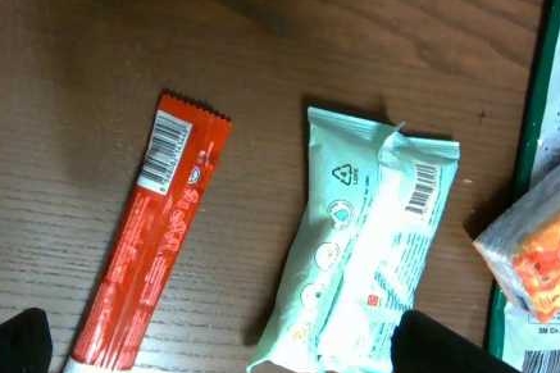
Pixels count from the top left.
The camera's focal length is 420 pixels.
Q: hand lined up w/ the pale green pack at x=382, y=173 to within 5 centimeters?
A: nope
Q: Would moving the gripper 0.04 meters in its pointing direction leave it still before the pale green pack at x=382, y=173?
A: yep
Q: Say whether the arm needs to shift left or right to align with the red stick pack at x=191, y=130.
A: left
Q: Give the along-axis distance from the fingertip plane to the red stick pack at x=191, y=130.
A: approx. 101 millimeters
